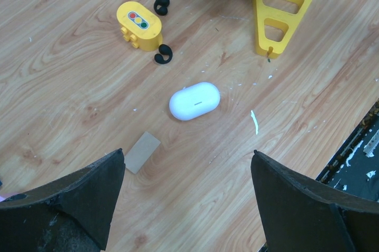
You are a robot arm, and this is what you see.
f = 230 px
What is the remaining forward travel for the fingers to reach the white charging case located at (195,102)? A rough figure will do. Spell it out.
Five inches.
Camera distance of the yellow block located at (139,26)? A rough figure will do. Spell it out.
Eleven inches.
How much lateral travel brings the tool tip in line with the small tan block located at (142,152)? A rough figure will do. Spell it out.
Left: two inches.
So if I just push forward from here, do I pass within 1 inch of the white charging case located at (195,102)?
No.
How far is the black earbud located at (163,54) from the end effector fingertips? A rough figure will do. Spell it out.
Eight inches.
